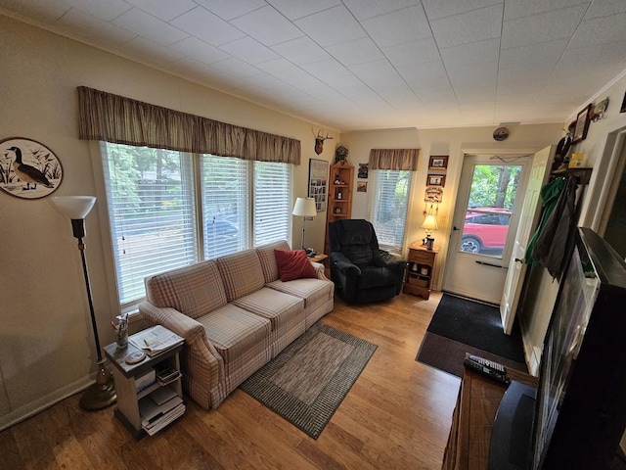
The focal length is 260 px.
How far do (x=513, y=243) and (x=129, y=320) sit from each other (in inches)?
176

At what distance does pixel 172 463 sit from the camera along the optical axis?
1.48 m

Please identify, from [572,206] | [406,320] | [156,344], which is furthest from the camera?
[406,320]

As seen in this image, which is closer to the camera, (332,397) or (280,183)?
(332,397)

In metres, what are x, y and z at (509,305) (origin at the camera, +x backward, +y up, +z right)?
(-2.91, -0.79, 2.20)

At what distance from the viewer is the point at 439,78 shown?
203cm

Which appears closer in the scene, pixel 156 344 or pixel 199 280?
pixel 156 344

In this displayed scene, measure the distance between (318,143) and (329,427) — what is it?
3.55 metres

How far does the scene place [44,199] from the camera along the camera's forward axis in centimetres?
167

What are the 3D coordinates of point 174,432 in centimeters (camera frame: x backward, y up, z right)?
(-166, -126, -89)

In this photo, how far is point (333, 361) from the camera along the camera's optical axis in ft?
7.74

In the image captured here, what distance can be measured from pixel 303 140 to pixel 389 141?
1.39 metres

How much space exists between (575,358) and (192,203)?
269cm

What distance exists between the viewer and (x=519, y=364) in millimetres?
2480

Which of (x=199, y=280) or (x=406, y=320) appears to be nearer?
(x=199, y=280)

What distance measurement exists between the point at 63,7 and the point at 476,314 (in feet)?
15.0

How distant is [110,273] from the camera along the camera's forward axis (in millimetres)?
2002

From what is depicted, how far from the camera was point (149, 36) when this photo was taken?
63.8 inches

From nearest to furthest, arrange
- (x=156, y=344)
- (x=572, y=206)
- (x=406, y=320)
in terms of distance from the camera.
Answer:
(x=156, y=344) < (x=572, y=206) < (x=406, y=320)

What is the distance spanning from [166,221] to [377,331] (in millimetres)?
2419

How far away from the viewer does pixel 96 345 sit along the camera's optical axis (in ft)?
6.14

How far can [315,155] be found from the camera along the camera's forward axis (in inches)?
159

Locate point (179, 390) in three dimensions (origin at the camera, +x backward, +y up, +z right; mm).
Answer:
(-1809, -1084, -933)
